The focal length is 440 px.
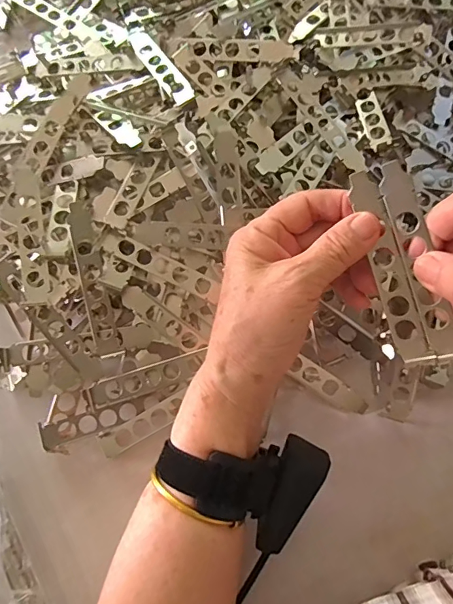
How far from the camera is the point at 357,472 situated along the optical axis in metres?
0.343

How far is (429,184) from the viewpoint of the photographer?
0.388 metres

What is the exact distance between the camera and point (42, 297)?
335mm

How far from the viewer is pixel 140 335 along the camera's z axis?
1.155 feet

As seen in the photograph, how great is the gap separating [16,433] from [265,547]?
0.206 metres

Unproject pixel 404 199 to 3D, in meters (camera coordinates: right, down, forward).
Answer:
(0.104, -0.060, 0.258)

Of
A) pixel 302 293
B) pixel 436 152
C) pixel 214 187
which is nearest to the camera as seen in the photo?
pixel 302 293

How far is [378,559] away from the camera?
327mm

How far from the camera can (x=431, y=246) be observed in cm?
25.9

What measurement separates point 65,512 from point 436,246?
32.3 centimetres

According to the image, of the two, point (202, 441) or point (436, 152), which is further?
point (436, 152)

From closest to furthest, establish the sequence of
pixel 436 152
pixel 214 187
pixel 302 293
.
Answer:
pixel 302 293 → pixel 214 187 → pixel 436 152

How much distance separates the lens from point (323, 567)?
0.327m

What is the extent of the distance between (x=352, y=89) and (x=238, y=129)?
116 millimetres

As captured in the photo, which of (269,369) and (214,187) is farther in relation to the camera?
(214,187)

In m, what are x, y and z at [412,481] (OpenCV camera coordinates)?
(0.142, 0.137, 0.343)

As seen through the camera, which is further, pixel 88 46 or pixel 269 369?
pixel 88 46

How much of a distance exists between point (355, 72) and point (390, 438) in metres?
0.316

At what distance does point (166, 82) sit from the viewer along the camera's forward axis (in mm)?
378

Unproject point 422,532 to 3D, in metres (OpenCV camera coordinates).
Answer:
(0.145, 0.170, 0.333)

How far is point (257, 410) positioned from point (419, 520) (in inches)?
6.59

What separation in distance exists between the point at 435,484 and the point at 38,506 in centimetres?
30.0

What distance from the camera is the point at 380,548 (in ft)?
1.079
